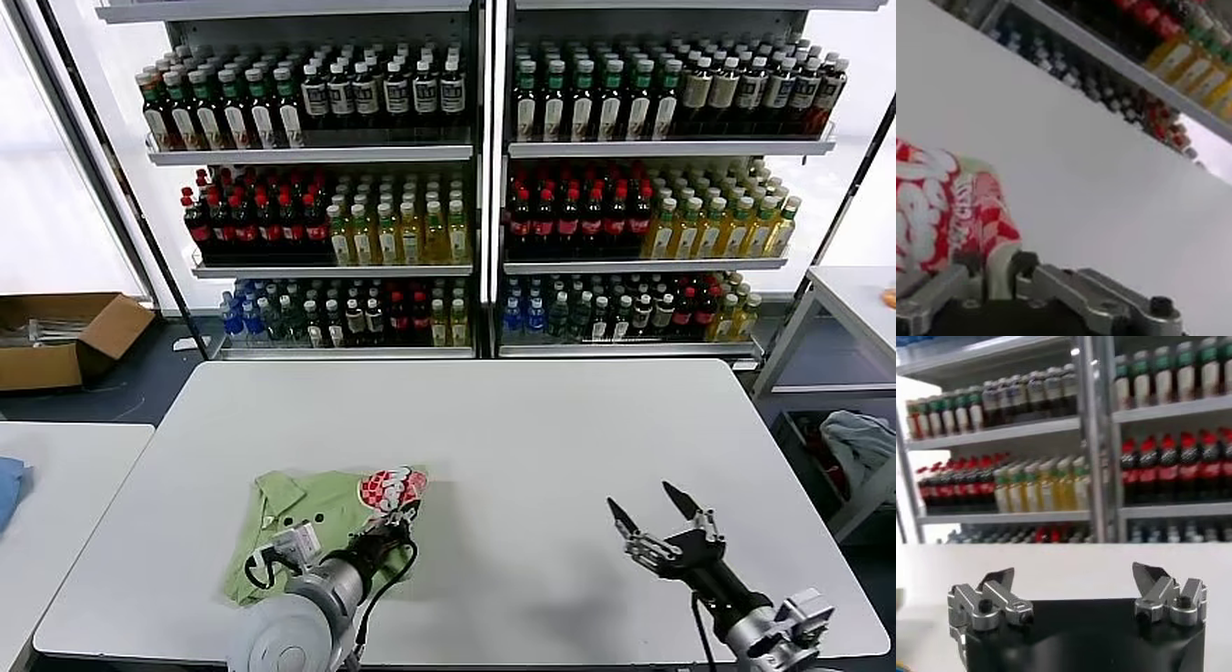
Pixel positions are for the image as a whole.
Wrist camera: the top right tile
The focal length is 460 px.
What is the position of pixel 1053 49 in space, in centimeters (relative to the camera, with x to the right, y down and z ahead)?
(-3.3, -33.8, 131.6)

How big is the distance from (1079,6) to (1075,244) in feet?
2.84

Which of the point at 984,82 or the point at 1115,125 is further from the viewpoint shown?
the point at 1115,125

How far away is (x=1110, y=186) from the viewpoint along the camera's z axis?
0.51 metres

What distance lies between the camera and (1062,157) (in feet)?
1.57

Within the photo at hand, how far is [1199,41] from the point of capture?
1.28 m

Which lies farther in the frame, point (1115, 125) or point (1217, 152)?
point (1217, 152)

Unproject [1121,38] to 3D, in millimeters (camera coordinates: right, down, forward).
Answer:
(141, -332, 1210)

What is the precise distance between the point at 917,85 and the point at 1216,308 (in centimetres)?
35.8

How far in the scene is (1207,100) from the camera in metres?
1.38

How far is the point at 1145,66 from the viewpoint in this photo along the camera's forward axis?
4.208 feet

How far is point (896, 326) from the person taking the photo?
155mm

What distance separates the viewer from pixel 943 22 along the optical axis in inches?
19.44

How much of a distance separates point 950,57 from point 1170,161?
0.37 metres

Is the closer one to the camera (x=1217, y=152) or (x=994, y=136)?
(x=994, y=136)

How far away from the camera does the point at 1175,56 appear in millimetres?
1262

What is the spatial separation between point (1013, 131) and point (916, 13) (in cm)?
16.9
